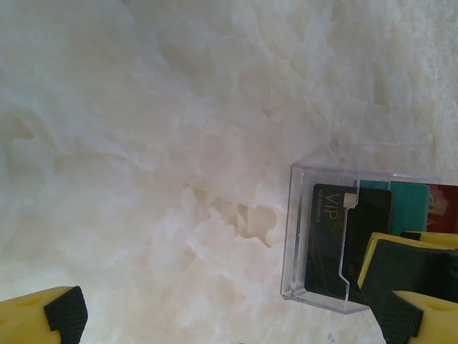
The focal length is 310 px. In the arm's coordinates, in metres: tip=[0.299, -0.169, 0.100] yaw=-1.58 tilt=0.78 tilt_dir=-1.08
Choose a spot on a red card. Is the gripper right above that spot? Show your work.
Red card: at (445, 208)
Going straight down, the gripper lands at: (122, 242)
Gap right in the image ≈ 0.223 m
Gap up in the image ≈ 0.004 m
Image right, in the arm's axes = (cos(yaw), sin(yaw)) = (cos(-1.58), sin(-1.58)) = (-0.009, -1.000)
Image up, in the arm's axes = (-sin(yaw), cos(yaw)) = (1.000, -0.009)
Move = gap right * image right + gap up * image up = 0.223 * (-0.009, -1.000) + 0.004 * (1.000, -0.009) = (0.002, -0.223) m
Target = tip + move = (0.299, -0.169) + (0.002, -0.223) = (0.301, -0.392) m
Length of the move = sqrt(0.002^2 + (-0.223)^2) = 0.223 m
Lined up (within 0.02 m)? 0.223 >= 0.02, so no
